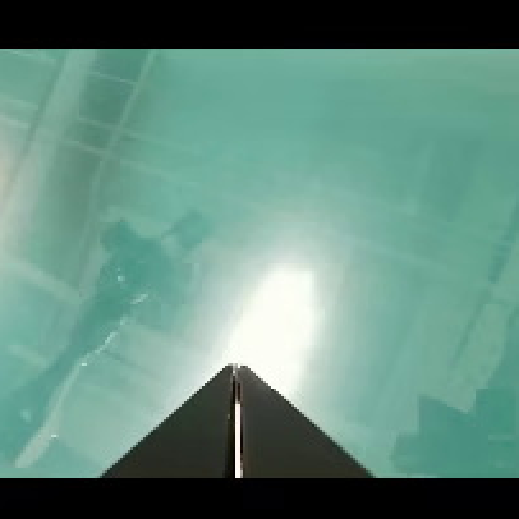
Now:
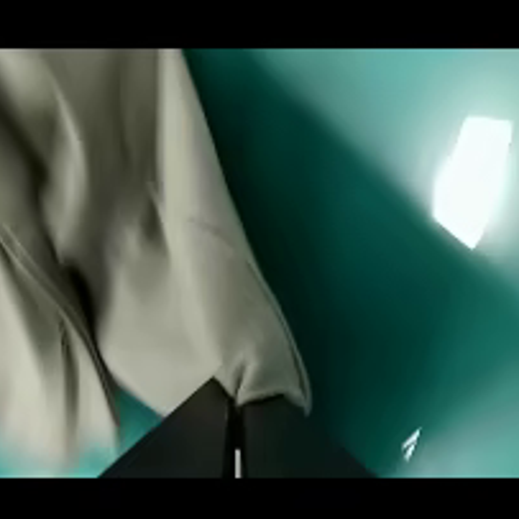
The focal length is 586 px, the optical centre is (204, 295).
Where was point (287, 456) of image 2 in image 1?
on the gripper
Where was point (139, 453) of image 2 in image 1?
on the gripper
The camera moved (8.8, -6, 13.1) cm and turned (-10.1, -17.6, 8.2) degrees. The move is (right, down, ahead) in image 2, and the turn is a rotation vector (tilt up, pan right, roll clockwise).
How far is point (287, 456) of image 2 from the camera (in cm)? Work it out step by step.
In image 1: it moves with the camera, so can't triangulate
Depth by eye ≈ 11.0 cm
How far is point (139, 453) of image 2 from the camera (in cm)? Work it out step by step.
In image 1: it moves with the camera, so can't triangulate
Depth by eye ≈ 11.3 cm
